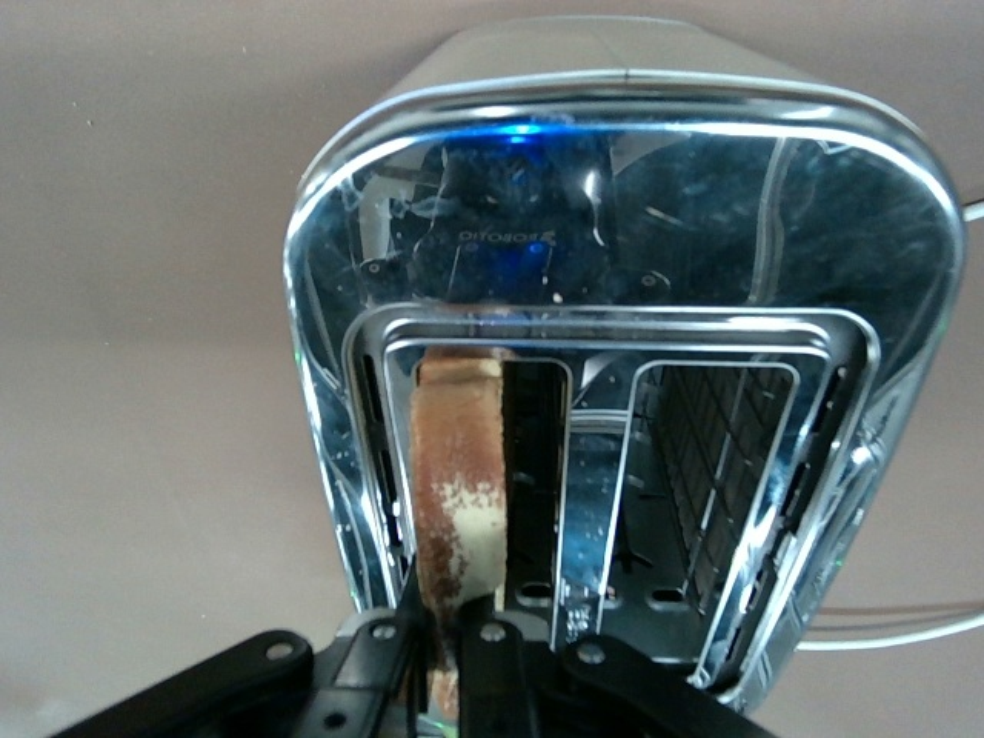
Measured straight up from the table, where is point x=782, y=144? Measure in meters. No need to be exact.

0.18 metres

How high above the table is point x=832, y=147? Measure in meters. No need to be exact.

0.18 metres

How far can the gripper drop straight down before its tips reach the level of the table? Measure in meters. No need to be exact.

0.19 metres

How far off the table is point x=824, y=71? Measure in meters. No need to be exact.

0.00 metres

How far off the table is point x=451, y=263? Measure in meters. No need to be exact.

0.18 metres

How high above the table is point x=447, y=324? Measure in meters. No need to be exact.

0.18 metres

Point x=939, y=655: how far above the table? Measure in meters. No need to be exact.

0.00 metres

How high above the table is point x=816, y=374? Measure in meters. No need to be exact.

0.18 metres

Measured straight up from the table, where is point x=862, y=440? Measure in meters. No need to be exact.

0.18 metres

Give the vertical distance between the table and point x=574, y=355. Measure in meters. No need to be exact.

0.18 metres

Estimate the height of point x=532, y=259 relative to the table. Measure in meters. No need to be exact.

0.18 metres

